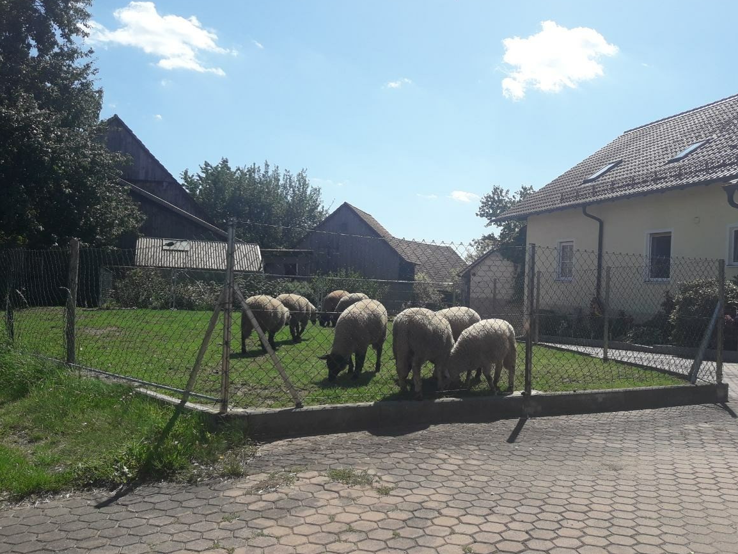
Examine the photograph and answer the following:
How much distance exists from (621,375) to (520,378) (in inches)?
64.9

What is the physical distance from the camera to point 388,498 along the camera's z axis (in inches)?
166

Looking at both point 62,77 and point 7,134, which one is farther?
point 62,77

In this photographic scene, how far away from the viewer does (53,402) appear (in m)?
6.11

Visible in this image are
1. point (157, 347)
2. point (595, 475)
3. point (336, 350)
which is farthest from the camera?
point (157, 347)

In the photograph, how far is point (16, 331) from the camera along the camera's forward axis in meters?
9.09

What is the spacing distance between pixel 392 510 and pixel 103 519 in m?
1.88

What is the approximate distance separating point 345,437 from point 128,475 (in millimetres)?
1949

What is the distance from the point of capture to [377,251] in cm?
3435

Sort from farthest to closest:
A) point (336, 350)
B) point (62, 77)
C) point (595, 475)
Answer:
point (62, 77) → point (336, 350) → point (595, 475)

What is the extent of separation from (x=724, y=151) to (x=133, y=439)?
625 inches

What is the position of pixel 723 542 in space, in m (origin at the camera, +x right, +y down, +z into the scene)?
(2.14, 1.60, 3.63)

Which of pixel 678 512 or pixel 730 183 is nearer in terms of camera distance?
pixel 678 512

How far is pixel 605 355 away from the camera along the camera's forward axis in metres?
10.1

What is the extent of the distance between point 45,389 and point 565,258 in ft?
55.4

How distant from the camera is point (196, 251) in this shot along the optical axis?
27159 millimetres

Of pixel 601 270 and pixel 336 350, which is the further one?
pixel 601 270

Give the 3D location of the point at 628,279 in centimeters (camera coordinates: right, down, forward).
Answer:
(739, 7, 1726)

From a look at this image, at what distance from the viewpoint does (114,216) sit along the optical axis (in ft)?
77.5

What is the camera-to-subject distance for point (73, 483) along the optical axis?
4418 millimetres

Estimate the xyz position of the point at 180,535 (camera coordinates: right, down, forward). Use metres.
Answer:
(-1.15, 1.57, 3.65)

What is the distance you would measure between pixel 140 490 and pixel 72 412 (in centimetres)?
195

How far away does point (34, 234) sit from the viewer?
799 inches
